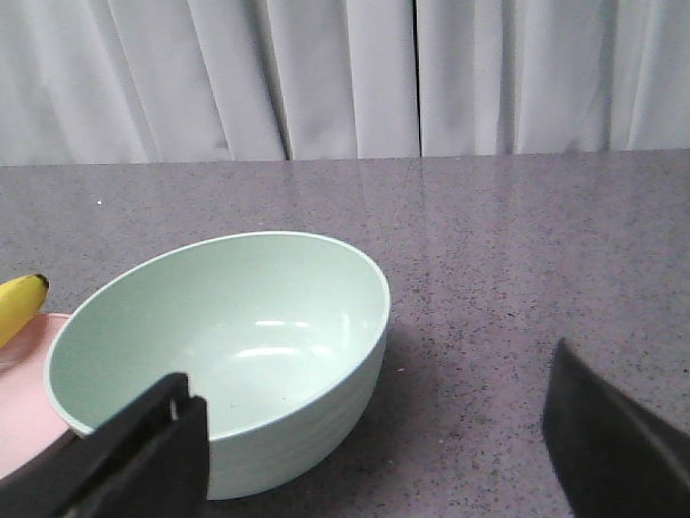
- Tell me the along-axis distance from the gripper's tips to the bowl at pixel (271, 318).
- 0.290m
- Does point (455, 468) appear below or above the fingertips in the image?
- below
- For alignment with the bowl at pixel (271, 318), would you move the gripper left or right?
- left
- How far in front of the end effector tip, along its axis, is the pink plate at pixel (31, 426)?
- 0.233m
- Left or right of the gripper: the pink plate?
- left
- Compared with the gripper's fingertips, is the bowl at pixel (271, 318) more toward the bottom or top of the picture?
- top
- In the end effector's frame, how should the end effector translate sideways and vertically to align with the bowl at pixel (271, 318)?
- left 0.074m and down 0.127m
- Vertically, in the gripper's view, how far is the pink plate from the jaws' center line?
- down 0.183m
